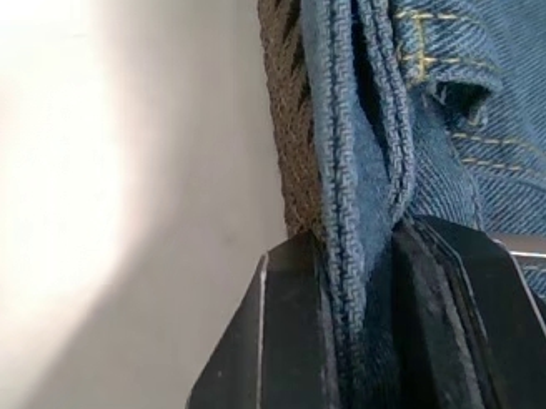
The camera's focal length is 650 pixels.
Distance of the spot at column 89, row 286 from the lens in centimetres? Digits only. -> 9.3
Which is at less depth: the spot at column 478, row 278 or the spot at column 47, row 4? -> spot at column 478, row 278
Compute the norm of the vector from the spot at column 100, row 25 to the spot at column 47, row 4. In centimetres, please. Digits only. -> 0.8
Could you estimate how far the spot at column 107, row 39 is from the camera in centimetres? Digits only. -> 10.8
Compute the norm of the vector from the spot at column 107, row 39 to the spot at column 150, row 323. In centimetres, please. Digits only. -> 4.6
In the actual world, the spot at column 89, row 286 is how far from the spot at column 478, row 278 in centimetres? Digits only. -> 5.4
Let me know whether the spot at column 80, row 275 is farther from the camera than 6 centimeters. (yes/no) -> Yes
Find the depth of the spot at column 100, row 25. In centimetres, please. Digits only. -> 10.8
